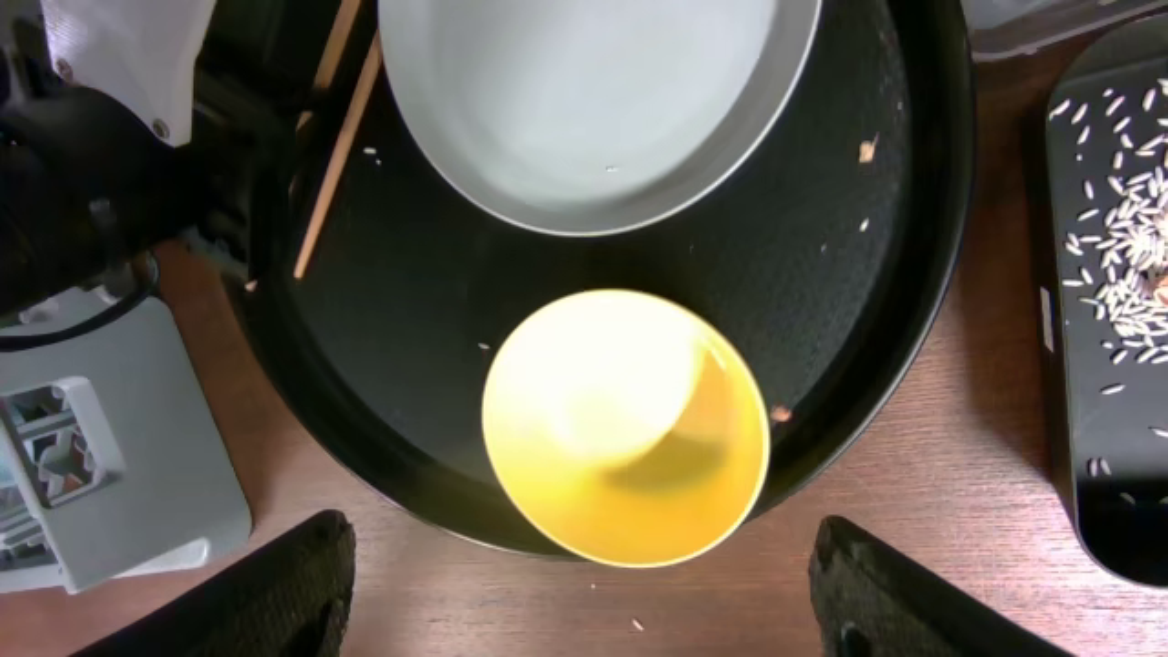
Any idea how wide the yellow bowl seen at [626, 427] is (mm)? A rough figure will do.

The true width of the yellow bowl seen at [626, 427] is 122 millimetres.

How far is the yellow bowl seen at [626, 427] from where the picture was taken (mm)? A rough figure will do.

The z-distance from the camera to the yellow bowl seen at [626, 427] is 289 millimetres.

